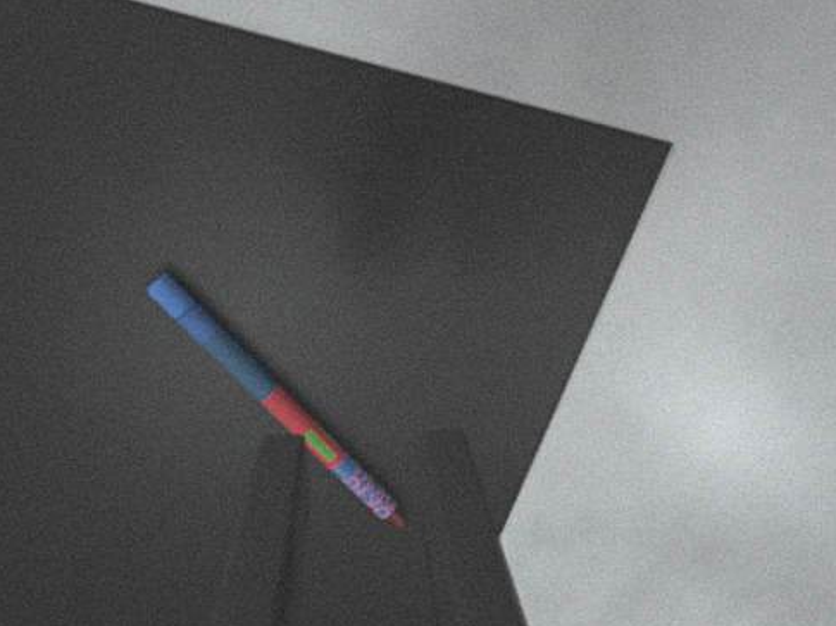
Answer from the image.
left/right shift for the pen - left by 3.1 cm
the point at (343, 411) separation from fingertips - 8.5 cm
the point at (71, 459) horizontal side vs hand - left
